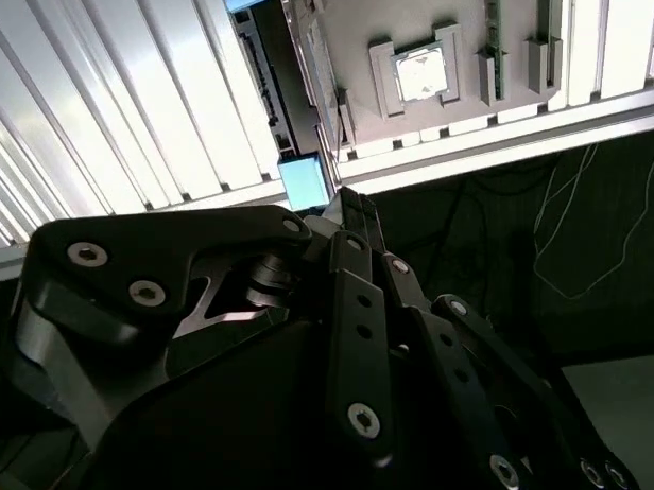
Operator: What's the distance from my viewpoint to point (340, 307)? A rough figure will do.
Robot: That's 9 cm.
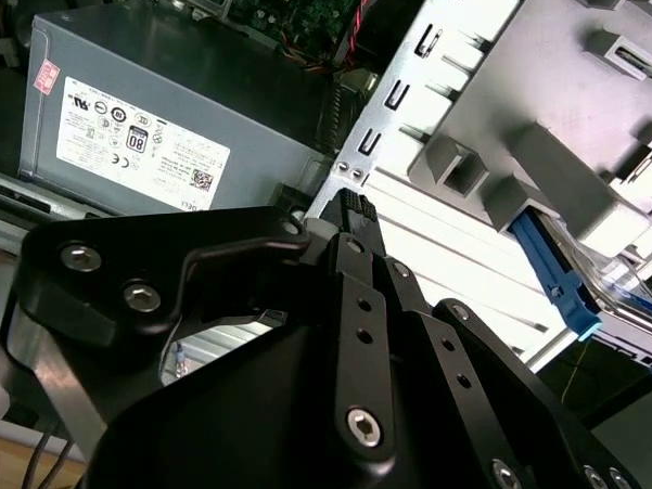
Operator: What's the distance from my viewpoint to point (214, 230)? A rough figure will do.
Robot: That's 10 cm.
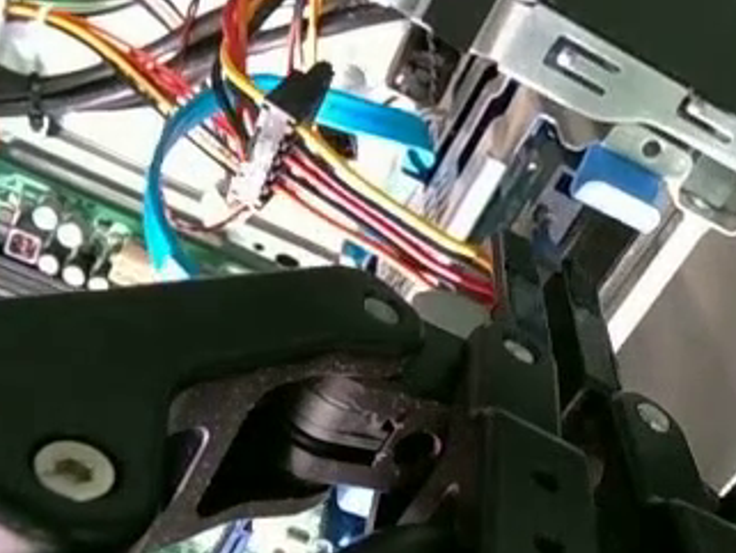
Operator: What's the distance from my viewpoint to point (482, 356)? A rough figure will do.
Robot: That's 12 cm.
